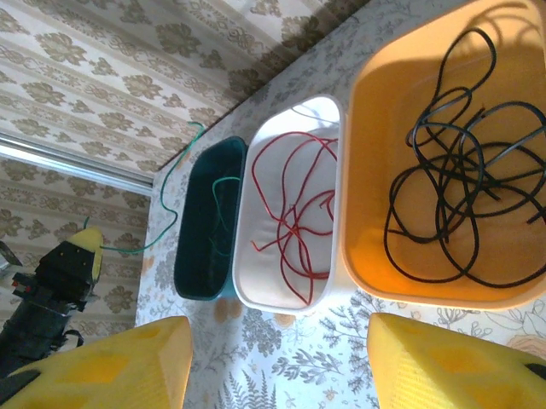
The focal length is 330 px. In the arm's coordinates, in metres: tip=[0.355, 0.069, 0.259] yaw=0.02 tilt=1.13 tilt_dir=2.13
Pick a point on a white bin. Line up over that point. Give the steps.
White bin: at (324, 128)
Going straight down, the gripper lands at: (523, 345)
Offset right in the picture ~ -0.142 m
Offset up in the picture ~ 0.271 m
Picture right, in the arm's axes = (cos(yaw), sin(yaw)) = (cos(0.02), sin(0.02)) = (1.000, 0.020)
Picture up, in the arm's axes = (-sin(yaw), cos(yaw)) = (-0.020, 1.000)
Move = offset right * picture right + offset up * picture up = -0.142 * (1.000, 0.020) + 0.271 * (-0.020, 1.000) = (-0.147, 0.268) m
New position = tip + move = (0.355, 0.069) + (-0.147, 0.268) = (0.208, 0.337) m
Distance to move = sqrt((-0.147)**2 + 0.268**2) = 0.306 m
Lined up before moving (within 0.02 m)? 0.306 >= 0.02, so no
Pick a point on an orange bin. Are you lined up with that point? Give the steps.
Orange bin: at (363, 170)
Going straight down, the gripper lands at: (523, 345)
Offset right in the picture ~ -0.079 m
Offset up in the picture ~ 0.165 m
Picture right, in the arm's axes = (cos(yaw), sin(yaw)) = (cos(0.02), sin(0.02)) = (1.000, 0.020)
Picture up, in the arm's axes = (-sin(yaw), cos(yaw)) = (-0.020, 1.000)
Move = offset right * picture right + offset up * picture up = -0.079 * (1.000, 0.020) + 0.165 * (-0.020, 1.000) = (-0.082, 0.163) m
New position = tip + move = (0.355, 0.069) + (-0.082, 0.163) = (0.273, 0.232) m
Distance to move = sqrt((-0.082)**2 + 0.163**2) = 0.182 m
Lined up (within 0.02 m)? 0.182 >= 0.02, so no
